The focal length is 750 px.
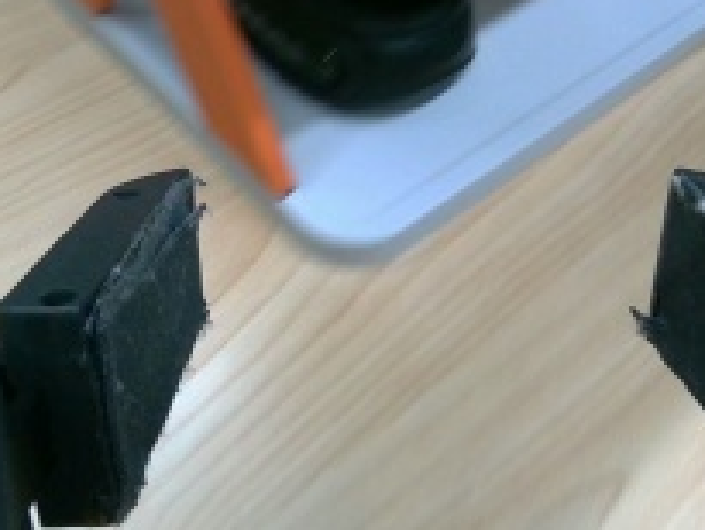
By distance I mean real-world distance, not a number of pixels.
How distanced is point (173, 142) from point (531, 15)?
0.479 ft

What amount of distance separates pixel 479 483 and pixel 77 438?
13.0 centimetres

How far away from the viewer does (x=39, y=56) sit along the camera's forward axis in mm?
270

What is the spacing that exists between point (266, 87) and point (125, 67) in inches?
2.17

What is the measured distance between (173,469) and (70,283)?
11.8cm

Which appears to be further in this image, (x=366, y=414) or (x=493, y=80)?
(x=493, y=80)

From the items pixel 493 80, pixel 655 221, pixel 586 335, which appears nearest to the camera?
pixel 586 335

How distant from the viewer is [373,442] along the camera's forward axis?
0.192m

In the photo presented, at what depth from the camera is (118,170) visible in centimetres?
24.1

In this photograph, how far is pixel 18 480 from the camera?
68 mm

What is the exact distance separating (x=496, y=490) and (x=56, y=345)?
0.453ft

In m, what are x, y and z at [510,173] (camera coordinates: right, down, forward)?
(0.053, -0.031, 0.247)

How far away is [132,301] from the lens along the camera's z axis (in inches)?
3.31

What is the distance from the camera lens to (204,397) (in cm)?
19.7

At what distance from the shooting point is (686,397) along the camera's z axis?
0.204 meters

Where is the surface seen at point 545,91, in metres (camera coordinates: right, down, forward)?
(0.069, -0.062, 0.262)

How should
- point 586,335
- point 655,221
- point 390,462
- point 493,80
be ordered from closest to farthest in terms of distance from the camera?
point 390,462
point 586,335
point 655,221
point 493,80

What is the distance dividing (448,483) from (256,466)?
0.048m

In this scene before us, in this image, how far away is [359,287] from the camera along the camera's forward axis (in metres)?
0.220

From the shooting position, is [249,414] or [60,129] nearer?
[249,414]

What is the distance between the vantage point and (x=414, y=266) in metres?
0.225

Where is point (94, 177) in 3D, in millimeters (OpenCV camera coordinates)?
(-81, -28, 239)

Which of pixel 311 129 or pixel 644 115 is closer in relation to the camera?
pixel 311 129
